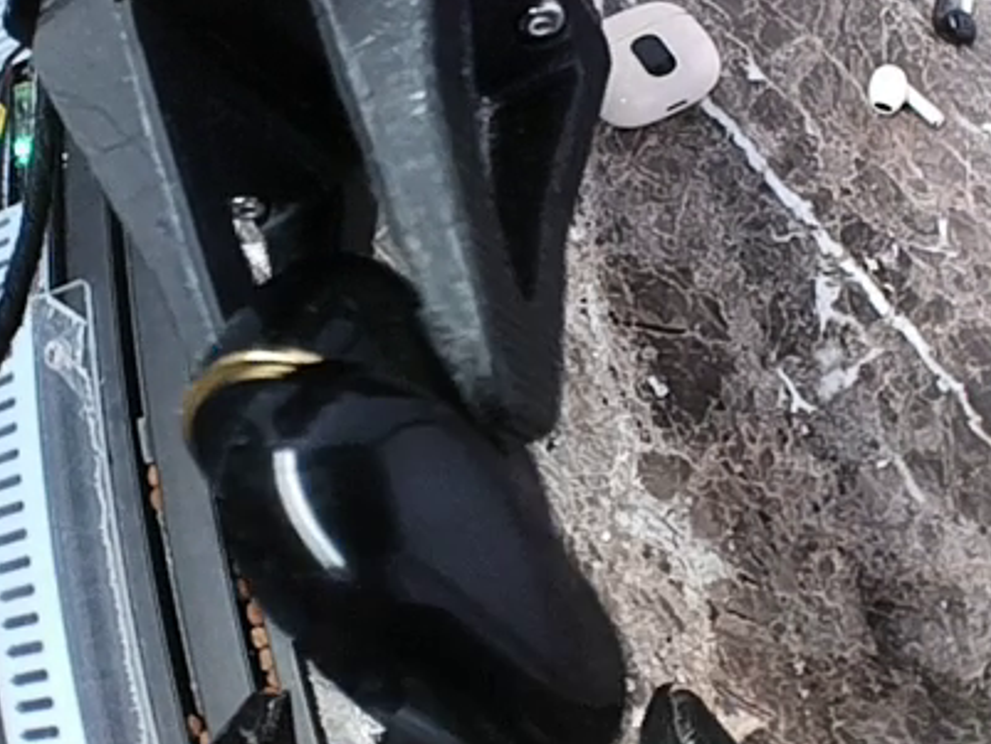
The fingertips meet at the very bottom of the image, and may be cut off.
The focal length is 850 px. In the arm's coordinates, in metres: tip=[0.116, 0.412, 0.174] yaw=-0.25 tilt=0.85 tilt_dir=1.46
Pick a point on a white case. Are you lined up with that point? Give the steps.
White case: pixel (656, 63)
Spot straight below the gripper: (468, 733)
Offset right in the picture ≈ 0.046 m
Offset up in the picture ≈ 0.203 m
Picture right, in the arm's axes = (cos(yaw), sin(yaw)) = (cos(-0.25), sin(-0.25)) = (0.969, -0.247)
Picture up, in the arm's axes = (-sin(yaw), cos(yaw)) = (0.247, 0.969)
Move = offset right · picture right + offset up · picture up = 0.046 · (0.969, -0.247) + 0.203 · (0.247, 0.969) = (0.095, 0.185) m
Target = tip + move = (0.116, 0.412) + (0.095, 0.185) = (0.211, 0.597) m
Distance to move = √(0.095² + 0.185²) = 0.208 m
Lined up (within 0.02 m)? 0.208 ≥ 0.02, so no
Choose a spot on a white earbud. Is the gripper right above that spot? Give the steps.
White earbud: pixel (903, 90)
Spot straight below the gripper: (468, 733)
Offset right in the picture ≈ 0.143 m
Offset up in the picture ≈ 0.196 m
Picture right, in the arm's axes = (cos(yaw), sin(yaw)) = (cos(-0.25), sin(-0.25)) = (0.969, -0.247)
Picture up, in the arm's axes = (-sin(yaw), cos(yaw)) = (0.247, 0.969)
Move = offset right · picture right + offset up · picture up = 0.143 · (0.969, -0.247) + 0.196 · (0.247, 0.969) = (0.187, 0.155) m
Target = tip + move = (0.116, 0.412) + (0.187, 0.155) = (0.303, 0.567) m
Distance to move = √(0.187² + 0.155²) = 0.243 m
Lined up (within 0.02 m)? 0.243 ≥ 0.02, so no
